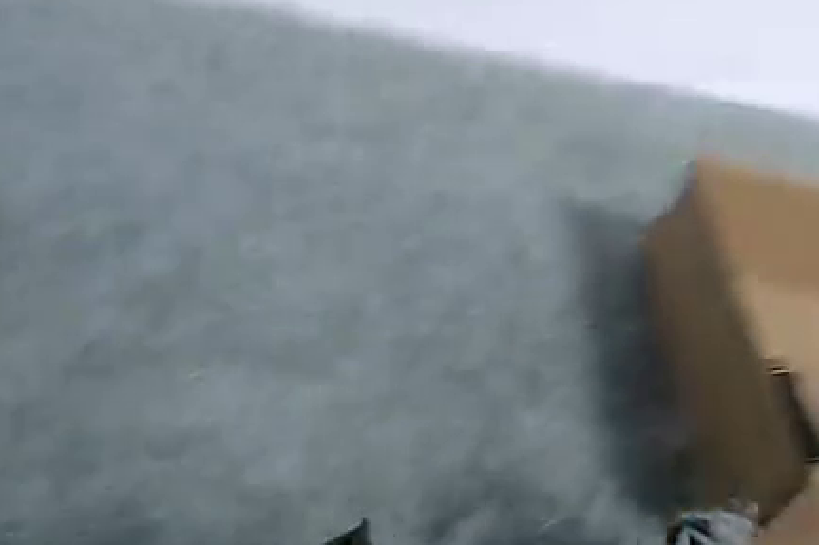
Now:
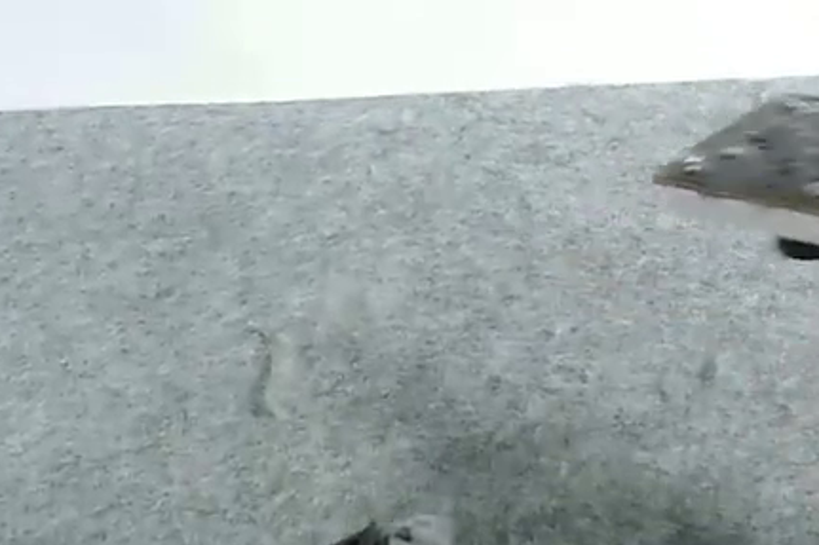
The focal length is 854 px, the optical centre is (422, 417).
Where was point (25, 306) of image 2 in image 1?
out of view
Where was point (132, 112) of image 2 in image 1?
out of view
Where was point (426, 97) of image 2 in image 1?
out of view
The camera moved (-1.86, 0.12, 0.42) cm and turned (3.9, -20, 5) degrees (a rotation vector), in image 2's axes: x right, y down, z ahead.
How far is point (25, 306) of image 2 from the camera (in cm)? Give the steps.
Match in image 1: out of view, so can't triangulate
Depth: about 32.8 cm
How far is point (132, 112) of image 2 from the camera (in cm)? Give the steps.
Match in image 1: out of view, so can't triangulate
Depth: about 42.7 cm
